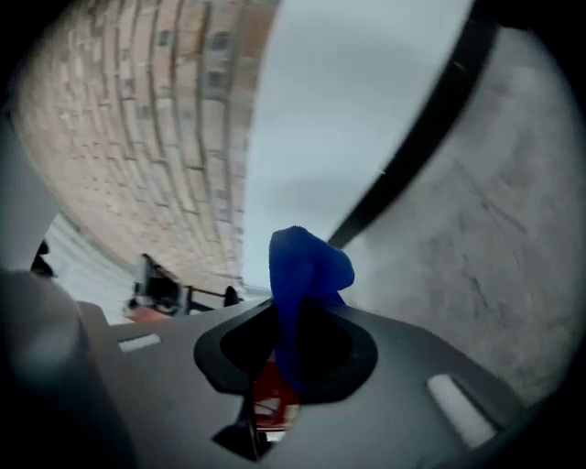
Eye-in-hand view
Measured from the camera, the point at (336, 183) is 31 cm away.
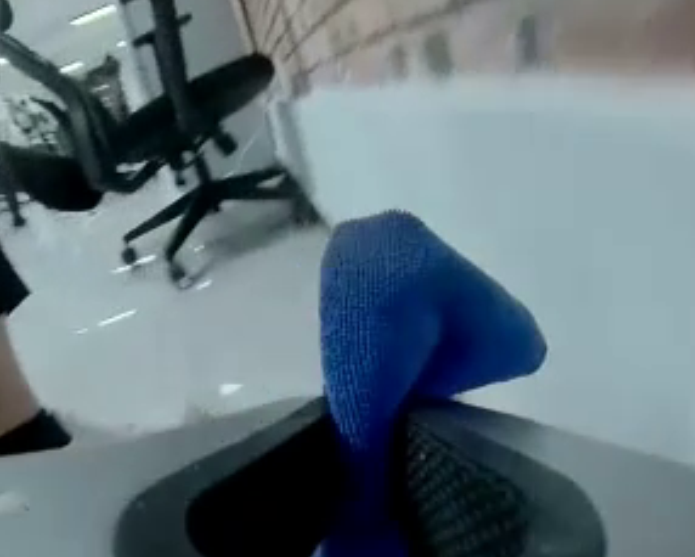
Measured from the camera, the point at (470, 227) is 30 cm away.
